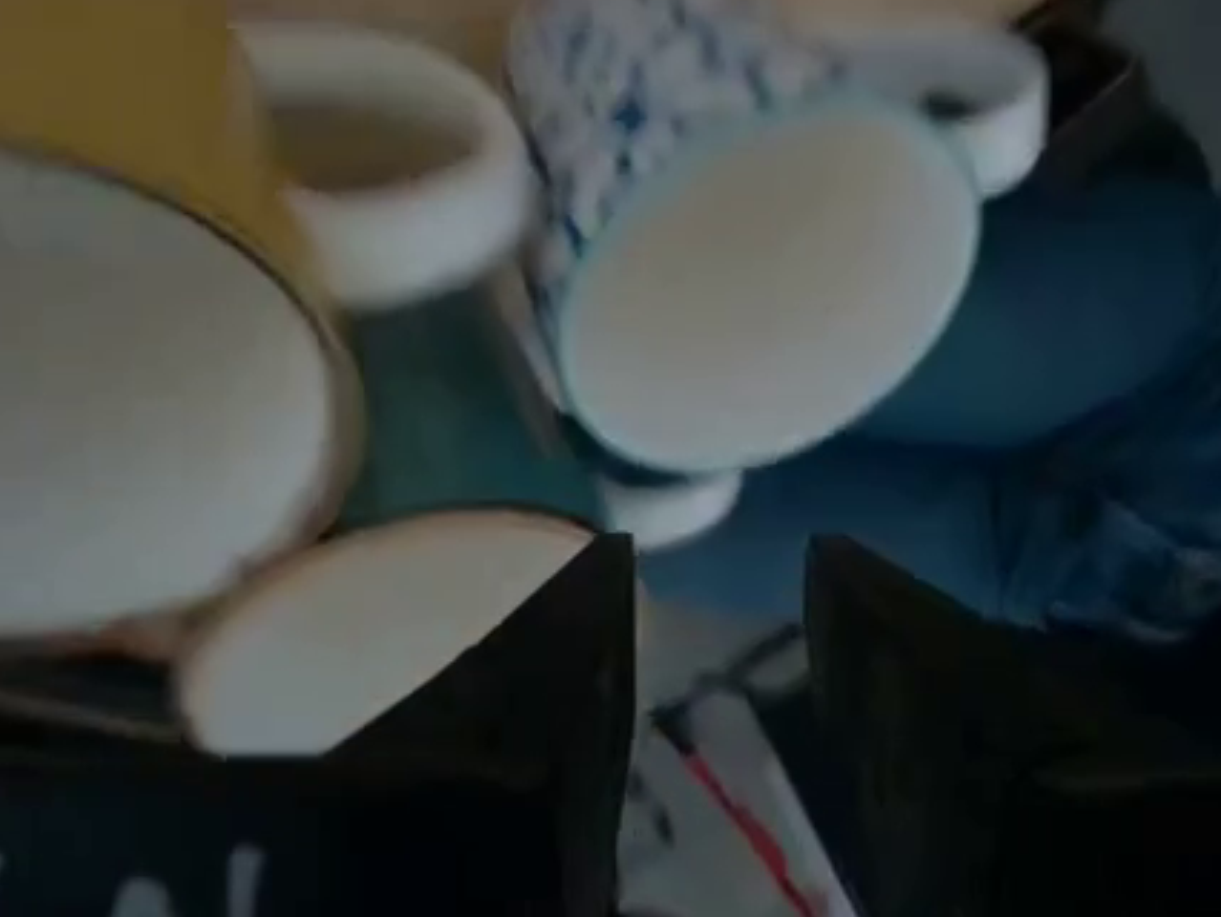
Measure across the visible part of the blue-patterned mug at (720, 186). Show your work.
Physical span ~ 7.8 cm
Edges: (571, 410), (818, 41)
Span in the image = sqrt((818 - 571)**2 + (410 - 41)**2) = 444 px
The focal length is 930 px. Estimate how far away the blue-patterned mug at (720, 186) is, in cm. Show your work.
Depth = focal length * physical span / span in the image = 930 * 7.8 / 444 = 16.3 cm
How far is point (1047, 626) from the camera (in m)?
0.613
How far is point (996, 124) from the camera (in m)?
0.181
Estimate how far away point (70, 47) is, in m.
0.121
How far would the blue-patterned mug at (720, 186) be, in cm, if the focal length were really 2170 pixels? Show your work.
Depth = focal length * physical span / span in the image = 2170 * 7.8 / 444 = 38.1 cm
